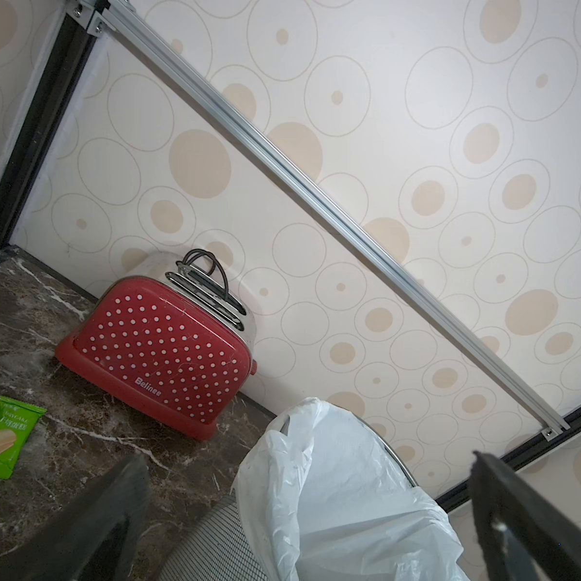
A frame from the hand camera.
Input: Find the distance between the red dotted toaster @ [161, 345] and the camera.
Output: Estimated at 49.4 cm.
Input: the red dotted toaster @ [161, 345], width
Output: Approximately 24.1 cm.
